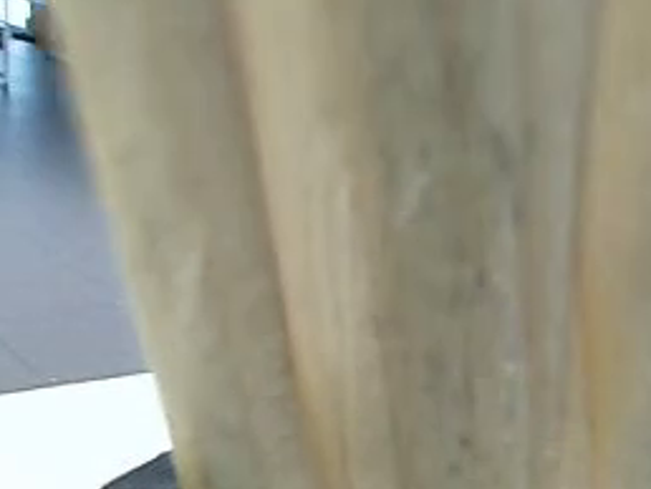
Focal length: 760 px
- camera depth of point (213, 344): 6.5 cm
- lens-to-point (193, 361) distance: 6.7 cm
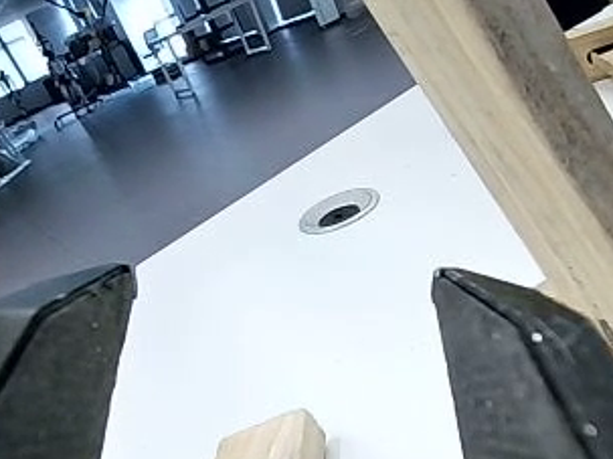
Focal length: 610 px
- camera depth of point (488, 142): 14.8 cm
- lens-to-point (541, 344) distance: 6.1 cm
